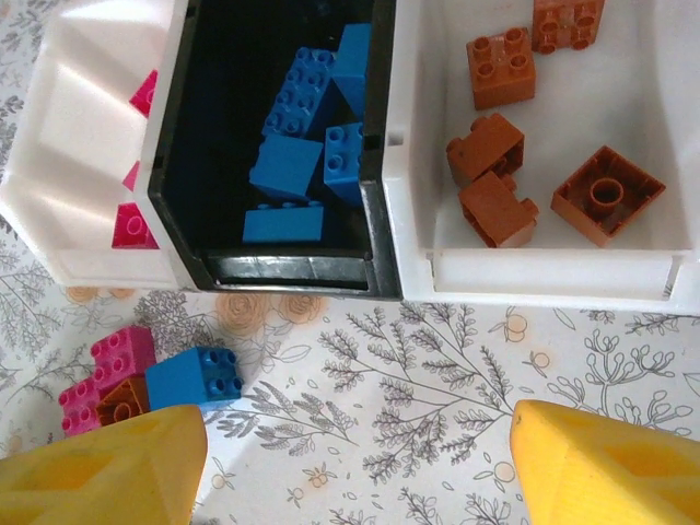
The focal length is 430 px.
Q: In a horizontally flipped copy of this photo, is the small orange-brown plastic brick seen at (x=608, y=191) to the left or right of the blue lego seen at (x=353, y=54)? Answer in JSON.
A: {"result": "left"}
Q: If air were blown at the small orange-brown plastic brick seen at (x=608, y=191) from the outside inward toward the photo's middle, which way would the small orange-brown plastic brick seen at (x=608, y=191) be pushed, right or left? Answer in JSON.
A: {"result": "left"}
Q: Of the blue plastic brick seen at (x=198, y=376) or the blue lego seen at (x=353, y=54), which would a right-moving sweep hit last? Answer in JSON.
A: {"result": "the blue lego"}
